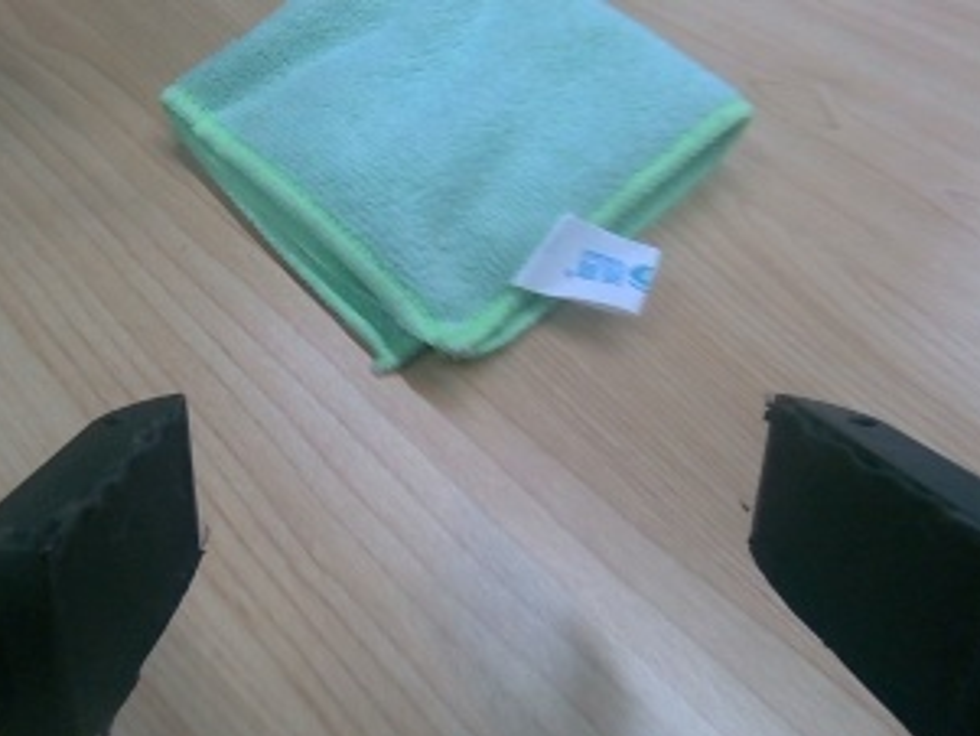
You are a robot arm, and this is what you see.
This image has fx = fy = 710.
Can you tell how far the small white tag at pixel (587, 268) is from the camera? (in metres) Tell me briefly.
From the lens, the small white tag at pixel (587, 268) is about 0.181 m away.

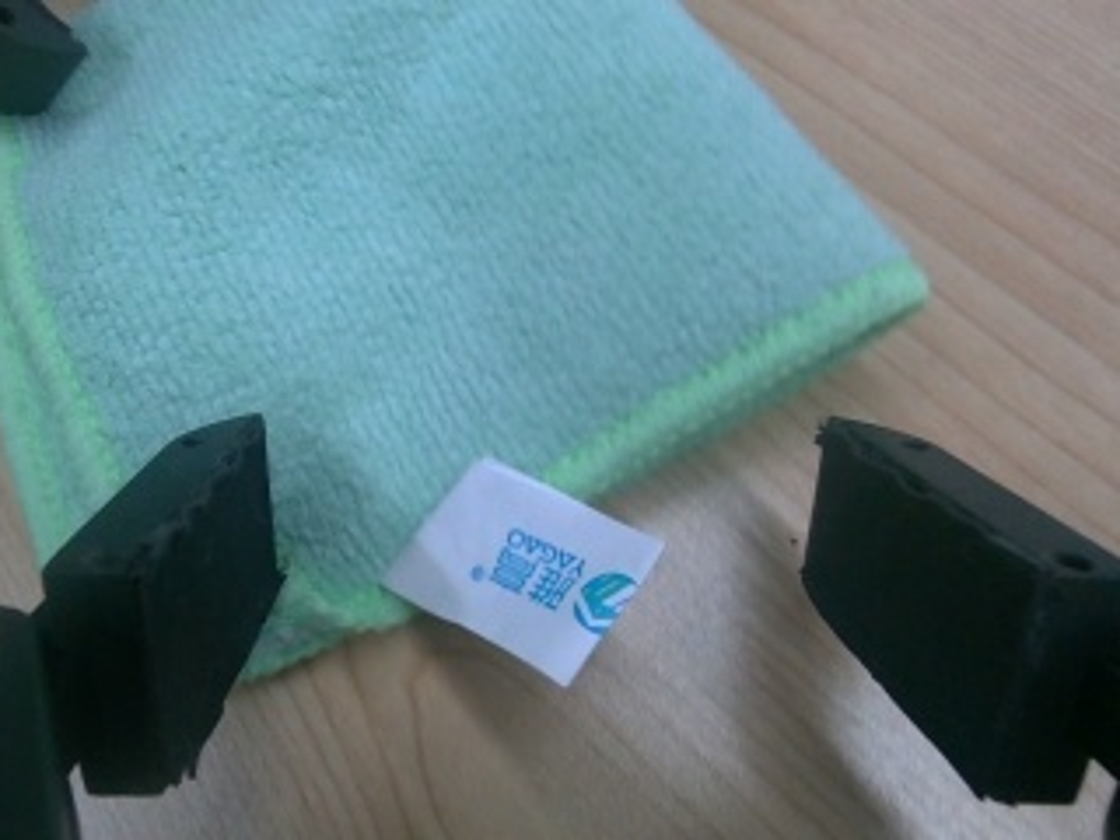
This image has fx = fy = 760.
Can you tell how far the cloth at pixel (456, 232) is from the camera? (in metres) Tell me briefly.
From the lens, the cloth at pixel (456, 232) is about 0.120 m away.

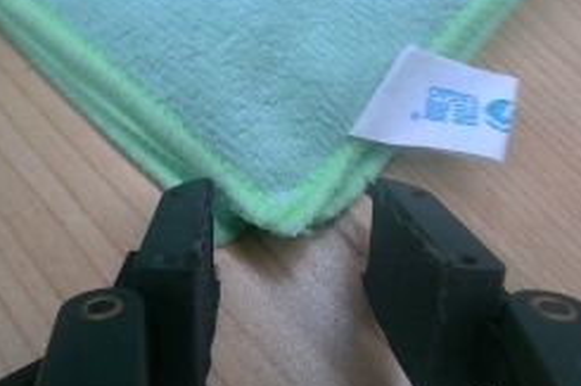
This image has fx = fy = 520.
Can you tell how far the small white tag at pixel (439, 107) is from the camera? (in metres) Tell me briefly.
From the lens, the small white tag at pixel (439, 107) is about 0.095 m away.

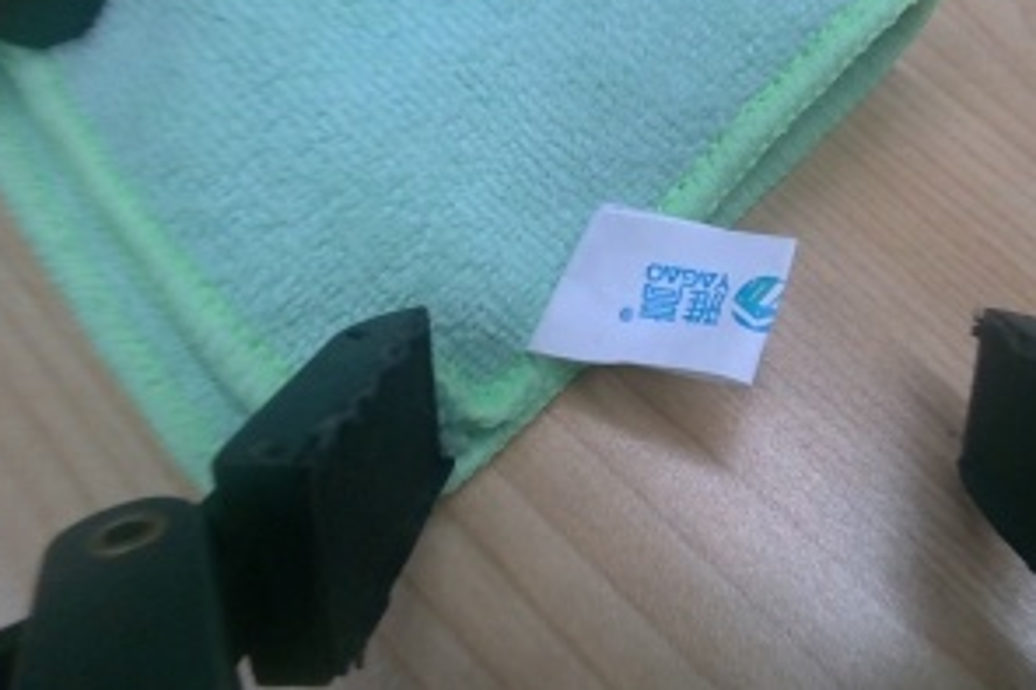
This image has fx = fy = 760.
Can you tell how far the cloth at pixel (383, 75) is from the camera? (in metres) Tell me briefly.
From the lens, the cloth at pixel (383, 75) is about 0.102 m away.

